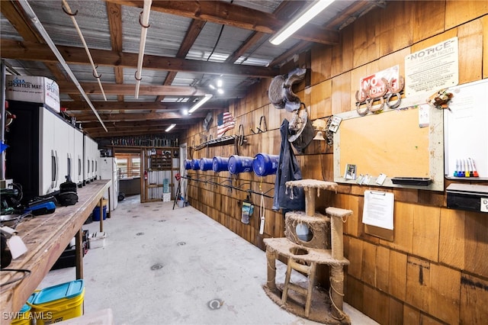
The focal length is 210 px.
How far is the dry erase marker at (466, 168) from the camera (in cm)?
151.2
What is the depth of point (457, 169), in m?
1.562
